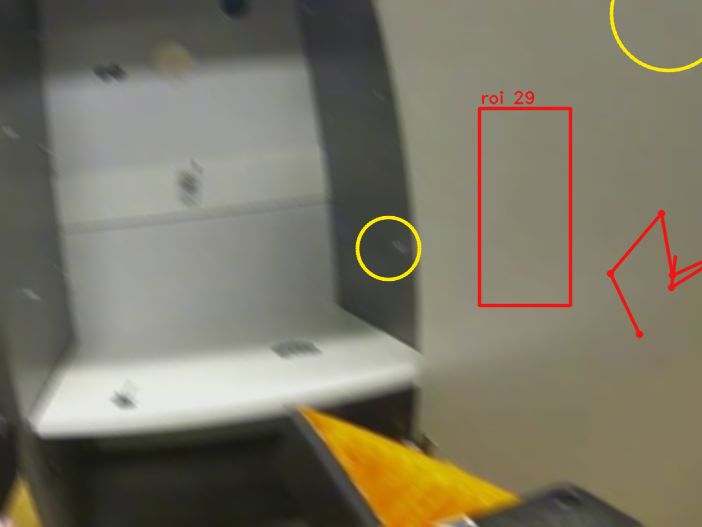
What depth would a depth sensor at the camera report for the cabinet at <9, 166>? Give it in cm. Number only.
36.2
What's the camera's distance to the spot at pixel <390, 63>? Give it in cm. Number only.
42.0
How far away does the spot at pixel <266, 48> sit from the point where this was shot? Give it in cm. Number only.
64.5
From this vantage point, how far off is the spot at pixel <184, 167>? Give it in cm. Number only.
62.0
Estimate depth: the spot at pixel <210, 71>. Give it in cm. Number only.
62.1
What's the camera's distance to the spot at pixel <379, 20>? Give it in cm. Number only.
41.6
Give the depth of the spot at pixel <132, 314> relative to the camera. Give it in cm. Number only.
61.9
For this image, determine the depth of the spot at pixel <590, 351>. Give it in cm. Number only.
26.2
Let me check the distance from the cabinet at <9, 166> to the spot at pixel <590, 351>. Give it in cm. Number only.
44.7
